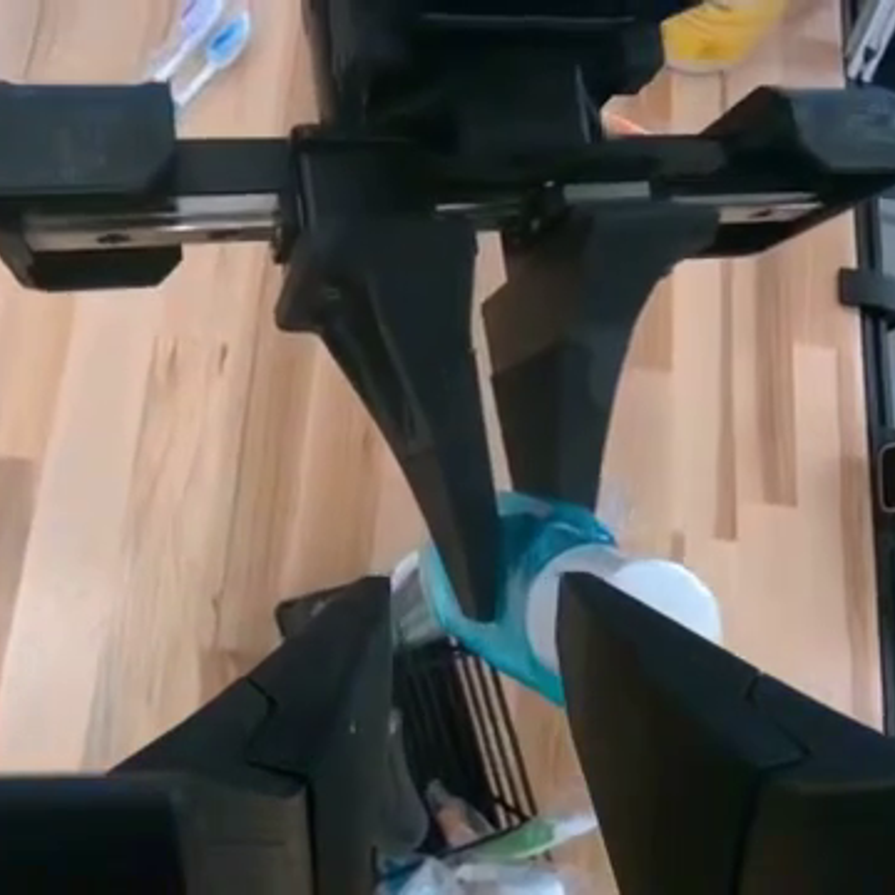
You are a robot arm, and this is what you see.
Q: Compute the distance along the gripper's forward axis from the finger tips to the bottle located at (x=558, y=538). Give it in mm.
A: 30mm
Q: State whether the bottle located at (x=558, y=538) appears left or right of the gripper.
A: Right
